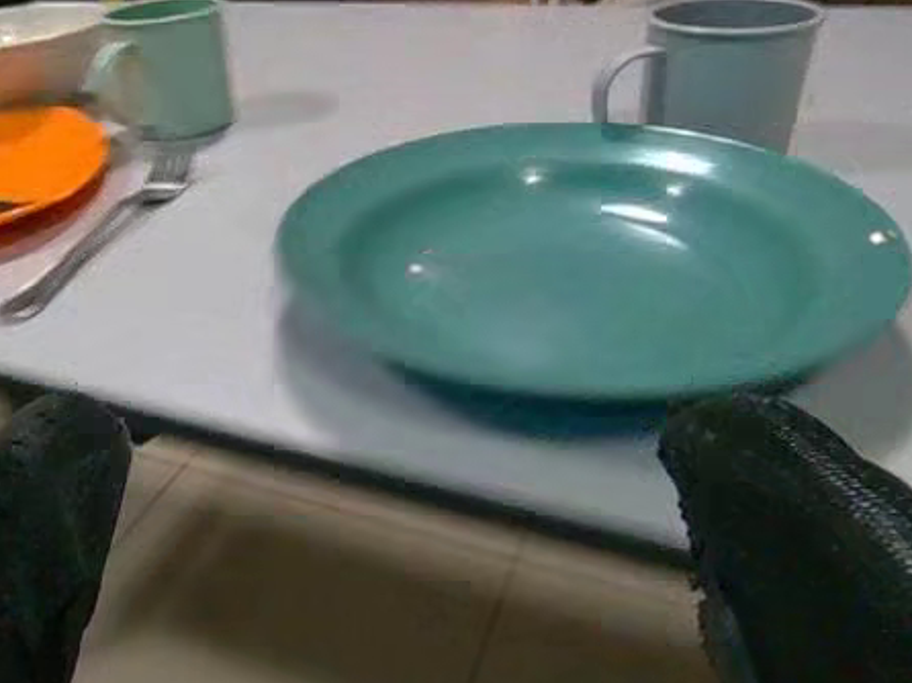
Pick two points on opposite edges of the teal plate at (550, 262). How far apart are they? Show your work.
True size ≈ 20.8 cm
Edge pixels: (281, 262), (910, 262)
Apparent size = 910 − 281 = 629 px
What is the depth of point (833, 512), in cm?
7.1
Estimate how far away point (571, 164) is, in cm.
37.6
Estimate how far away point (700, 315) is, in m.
0.291
